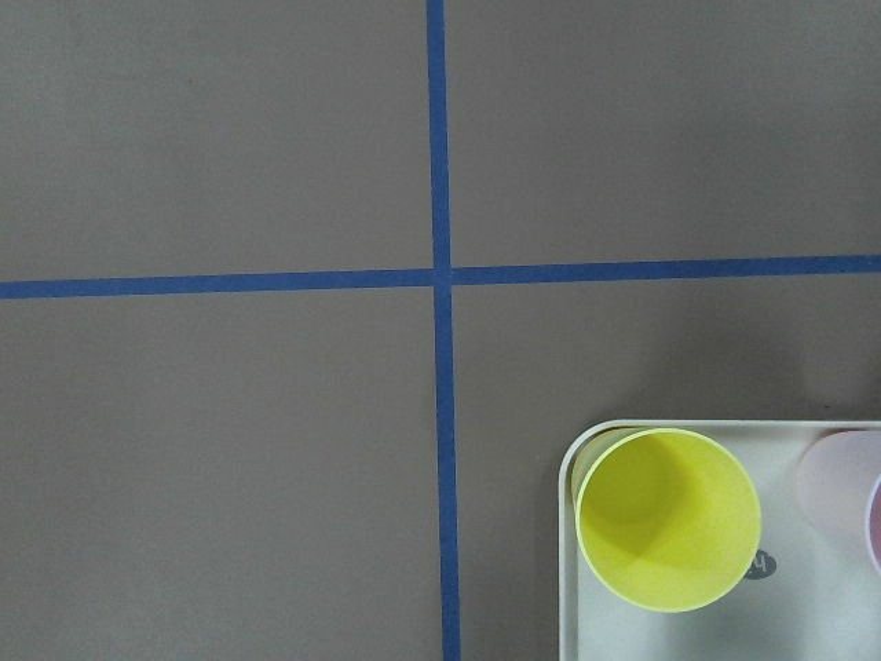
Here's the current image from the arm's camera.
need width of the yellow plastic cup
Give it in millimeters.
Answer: About 93 mm
